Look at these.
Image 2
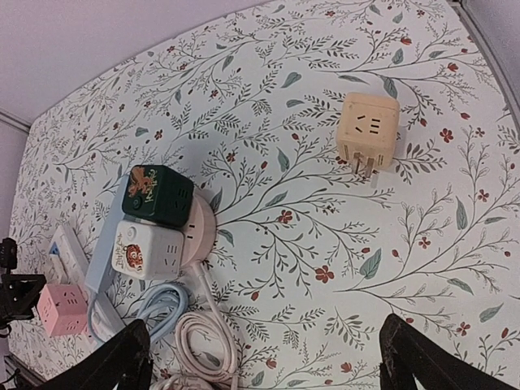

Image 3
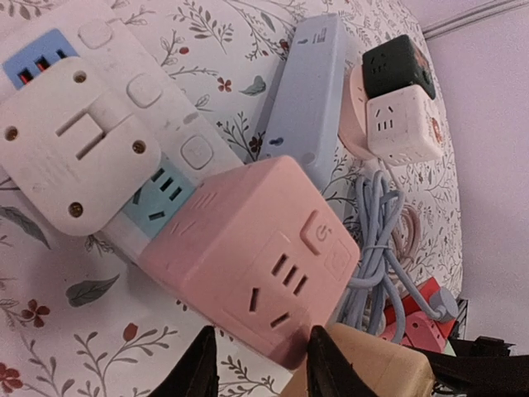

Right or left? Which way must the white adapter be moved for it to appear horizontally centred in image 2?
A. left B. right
B.
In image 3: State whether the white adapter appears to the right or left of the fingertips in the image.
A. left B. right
B.
